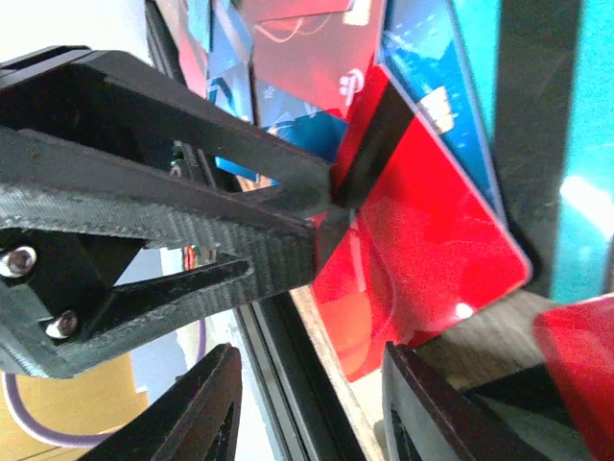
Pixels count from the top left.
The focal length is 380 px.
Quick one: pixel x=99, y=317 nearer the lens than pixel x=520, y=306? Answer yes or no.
no
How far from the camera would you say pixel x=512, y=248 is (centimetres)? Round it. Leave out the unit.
6
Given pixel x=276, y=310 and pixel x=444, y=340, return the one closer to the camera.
pixel x=444, y=340
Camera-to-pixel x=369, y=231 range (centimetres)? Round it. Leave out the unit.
10
